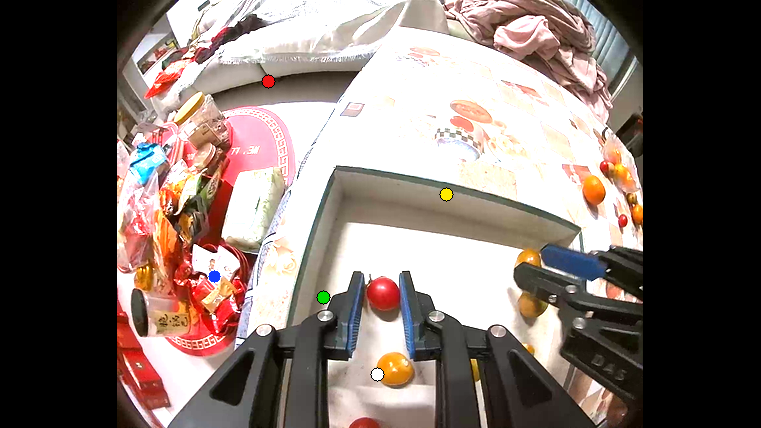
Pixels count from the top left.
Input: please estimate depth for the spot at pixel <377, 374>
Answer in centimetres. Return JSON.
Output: {"answer_cm": 9.8}
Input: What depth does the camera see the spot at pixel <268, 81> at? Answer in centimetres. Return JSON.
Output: {"answer_cm": 105.4}
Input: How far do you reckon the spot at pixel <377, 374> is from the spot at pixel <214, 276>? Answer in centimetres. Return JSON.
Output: {"answer_cm": 33.8}
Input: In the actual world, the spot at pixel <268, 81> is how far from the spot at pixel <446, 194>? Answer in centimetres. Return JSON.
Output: {"answer_cm": 165.5}
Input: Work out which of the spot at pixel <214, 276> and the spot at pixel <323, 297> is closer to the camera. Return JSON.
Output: {"answer": "spot at pixel <323, 297>"}
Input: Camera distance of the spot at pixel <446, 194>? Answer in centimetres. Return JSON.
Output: {"answer_cm": 12.7}
